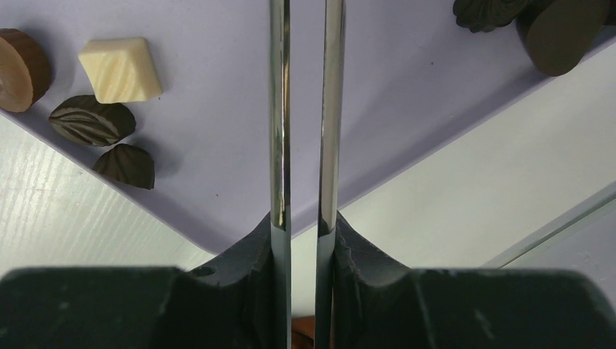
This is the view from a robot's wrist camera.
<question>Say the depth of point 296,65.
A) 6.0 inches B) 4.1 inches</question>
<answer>A) 6.0 inches</answer>
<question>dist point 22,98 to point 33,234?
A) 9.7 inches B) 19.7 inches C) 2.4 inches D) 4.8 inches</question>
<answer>D) 4.8 inches</answer>
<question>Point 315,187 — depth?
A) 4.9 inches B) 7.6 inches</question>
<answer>B) 7.6 inches</answer>
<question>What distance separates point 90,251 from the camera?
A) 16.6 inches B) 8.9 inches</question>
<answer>B) 8.9 inches</answer>
